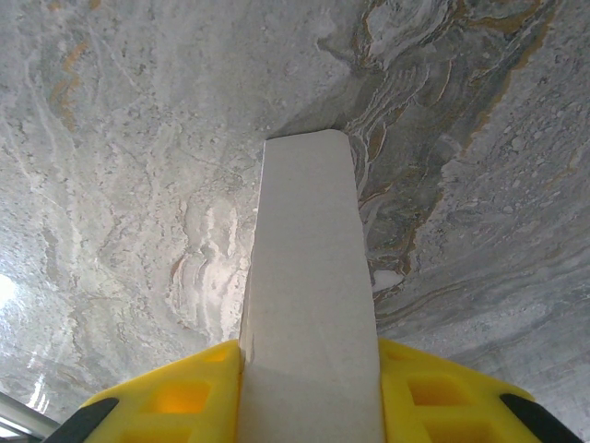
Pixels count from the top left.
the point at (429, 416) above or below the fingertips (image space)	Below.
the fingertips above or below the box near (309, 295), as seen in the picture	Below.
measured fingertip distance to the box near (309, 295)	1.9 centimetres.
